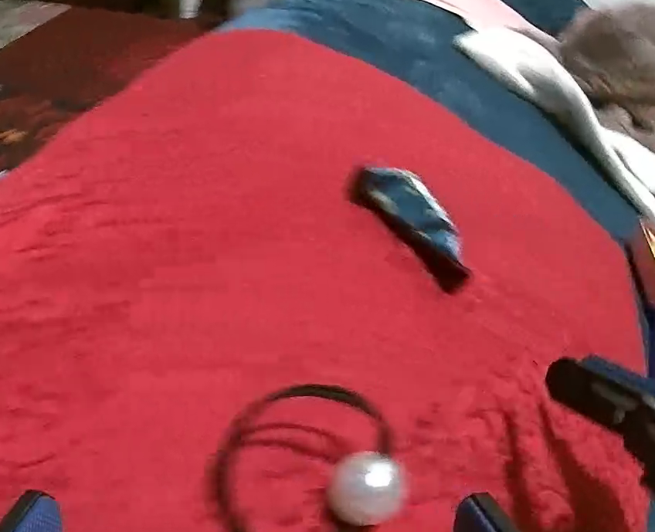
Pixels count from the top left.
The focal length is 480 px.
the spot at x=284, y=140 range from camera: 10.3 in.
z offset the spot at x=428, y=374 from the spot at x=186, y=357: 1.5 in.
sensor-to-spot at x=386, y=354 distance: 7.4 in.
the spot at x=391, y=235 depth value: 9.3 in.
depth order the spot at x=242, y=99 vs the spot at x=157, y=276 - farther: The spot at x=242, y=99.
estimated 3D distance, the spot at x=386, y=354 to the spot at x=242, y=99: 7.1 in.
